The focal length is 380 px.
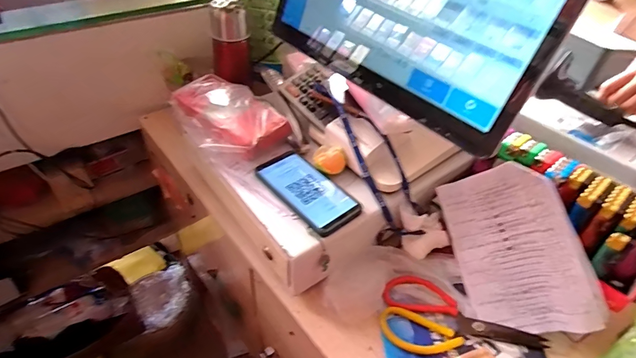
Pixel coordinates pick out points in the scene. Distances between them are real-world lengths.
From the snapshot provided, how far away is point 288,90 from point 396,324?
376 millimetres

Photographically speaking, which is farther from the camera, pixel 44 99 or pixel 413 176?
pixel 44 99

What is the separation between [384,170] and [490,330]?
0.781 ft

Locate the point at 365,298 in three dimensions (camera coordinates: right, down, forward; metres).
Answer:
(0.062, 0.154, 0.489)

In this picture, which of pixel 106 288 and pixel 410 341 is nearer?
pixel 410 341

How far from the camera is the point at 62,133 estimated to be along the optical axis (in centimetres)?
74.1

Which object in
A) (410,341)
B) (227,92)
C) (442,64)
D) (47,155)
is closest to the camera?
(410,341)

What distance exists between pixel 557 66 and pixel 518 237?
1.040ft

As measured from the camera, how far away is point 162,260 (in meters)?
1.308

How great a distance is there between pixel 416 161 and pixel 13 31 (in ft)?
2.206

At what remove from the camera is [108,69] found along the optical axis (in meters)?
0.713

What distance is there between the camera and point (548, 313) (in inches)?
18.26

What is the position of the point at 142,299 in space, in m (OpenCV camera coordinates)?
(-0.521, 0.359, 1.127)

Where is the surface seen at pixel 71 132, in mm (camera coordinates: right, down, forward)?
(-488, -93, 751)

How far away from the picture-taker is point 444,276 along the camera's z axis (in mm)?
518

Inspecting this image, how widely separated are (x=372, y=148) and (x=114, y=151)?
2.353 feet

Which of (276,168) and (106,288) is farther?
(106,288)

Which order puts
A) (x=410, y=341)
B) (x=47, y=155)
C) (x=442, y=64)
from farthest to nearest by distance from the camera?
1. (x=442, y=64)
2. (x=47, y=155)
3. (x=410, y=341)

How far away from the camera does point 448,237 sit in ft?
1.734

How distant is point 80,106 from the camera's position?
73.1cm

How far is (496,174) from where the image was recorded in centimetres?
49.9

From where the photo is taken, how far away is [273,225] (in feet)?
1.549

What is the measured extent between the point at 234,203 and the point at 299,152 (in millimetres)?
120
